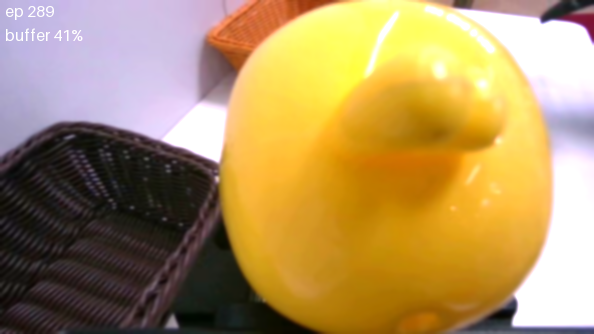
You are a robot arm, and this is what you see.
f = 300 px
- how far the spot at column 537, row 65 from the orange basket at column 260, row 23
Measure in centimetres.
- 49.3 cm
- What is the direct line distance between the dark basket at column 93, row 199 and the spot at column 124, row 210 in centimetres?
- 3.3 cm
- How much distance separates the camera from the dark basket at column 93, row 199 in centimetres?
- 32.0 cm
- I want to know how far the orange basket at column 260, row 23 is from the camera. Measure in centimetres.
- 54.1 cm
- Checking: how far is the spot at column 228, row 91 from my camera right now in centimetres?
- 49.2 cm
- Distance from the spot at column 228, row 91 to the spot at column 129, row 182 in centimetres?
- 24.7 cm
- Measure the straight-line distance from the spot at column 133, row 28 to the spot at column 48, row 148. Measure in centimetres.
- 15.8 cm
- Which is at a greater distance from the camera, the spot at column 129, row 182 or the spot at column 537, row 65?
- The spot at column 537, row 65
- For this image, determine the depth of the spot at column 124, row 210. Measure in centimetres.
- 32.7 cm
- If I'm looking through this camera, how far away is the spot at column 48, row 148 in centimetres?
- 27.4 cm
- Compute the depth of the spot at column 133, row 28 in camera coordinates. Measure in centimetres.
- 33.3 cm
